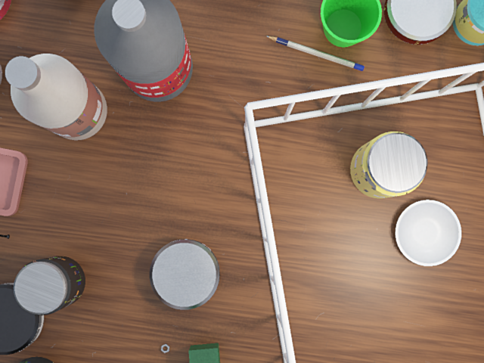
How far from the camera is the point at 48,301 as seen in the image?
1.05m

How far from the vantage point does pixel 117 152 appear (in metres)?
1.19

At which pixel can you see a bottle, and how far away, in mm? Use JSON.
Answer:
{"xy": [145, 46], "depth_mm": 924}

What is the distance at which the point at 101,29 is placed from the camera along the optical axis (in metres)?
0.94

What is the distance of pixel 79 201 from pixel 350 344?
0.38m

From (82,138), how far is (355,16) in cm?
37.4

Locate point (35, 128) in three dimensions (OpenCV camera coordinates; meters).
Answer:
(-0.259, -0.066, 1.187)

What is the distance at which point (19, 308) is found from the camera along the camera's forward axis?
1.14 m

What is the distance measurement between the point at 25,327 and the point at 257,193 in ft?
1.06

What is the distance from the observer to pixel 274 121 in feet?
3.87

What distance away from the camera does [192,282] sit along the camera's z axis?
114.5 centimetres

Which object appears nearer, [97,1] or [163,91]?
[163,91]

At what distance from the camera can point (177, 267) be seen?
1.15 metres

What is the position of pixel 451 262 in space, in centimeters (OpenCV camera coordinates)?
(26.0, 10.1, 118.1)

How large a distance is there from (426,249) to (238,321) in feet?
0.82

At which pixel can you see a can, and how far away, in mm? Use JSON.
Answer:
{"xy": [184, 274], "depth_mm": 1145}

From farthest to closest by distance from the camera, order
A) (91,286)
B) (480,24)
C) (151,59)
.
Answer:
(91,286) > (480,24) > (151,59)

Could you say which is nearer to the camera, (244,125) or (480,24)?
(480,24)

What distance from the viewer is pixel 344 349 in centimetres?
117.6
